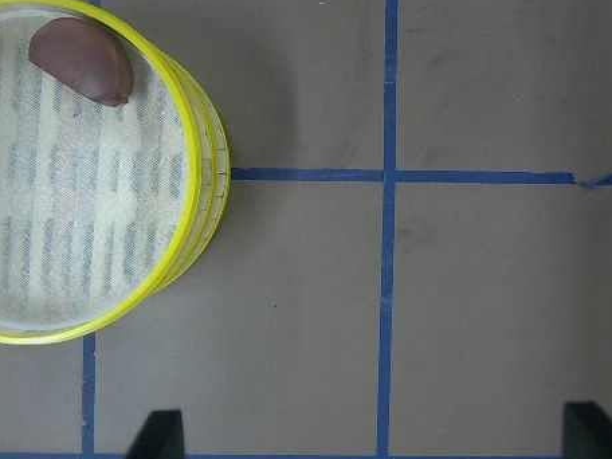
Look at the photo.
Input: Estimate how much forward motion is left before the fingertips draw level with the steamer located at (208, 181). (in centimetres) Digits only.
Output: 27.1
Input: right shift needed to reach the steamer? Yes or no?
Output: no
